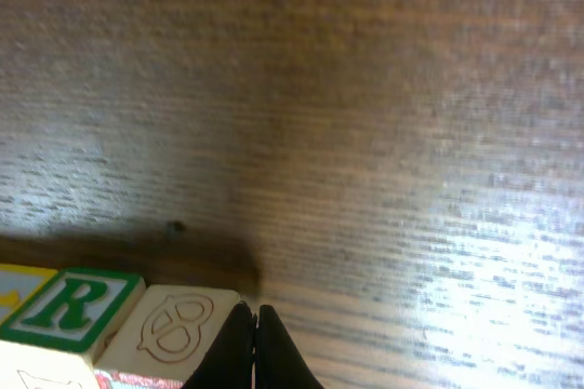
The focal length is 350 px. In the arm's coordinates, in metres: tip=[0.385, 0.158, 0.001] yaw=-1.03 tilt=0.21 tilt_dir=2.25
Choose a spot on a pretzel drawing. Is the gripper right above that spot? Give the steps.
Pretzel drawing: at (174, 323)
Spot straight below the gripper: (258, 299)
Gap right in the image ≈ -0.019 m
Gap up in the image ≈ 0.002 m
Image right, in the arm's axes = (cos(yaw), sin(yaw)) = (cos(-1.03), sin(-1.03)) = (0.515, -0.857)
Image up, in the arm's axes = (-sin(yaw), cos(yaw)) = (0.857, 0.515)
Move = gap right * image right + gap up * image up = -0.019 * (0.515, -0.857) + 0.002 * (0.857, 0.515) = (-0.008, 0.017) m
Goal = tip + move = (0.385, 0.158) + (-0.008, 0.017) = (0.377, 0.175) m
Length of the move = sqrt((-0.008)^2 + 0.017^2) = 0.019 m
Lined up (within 0.02 m)? 0.019 < 0.02, so yes
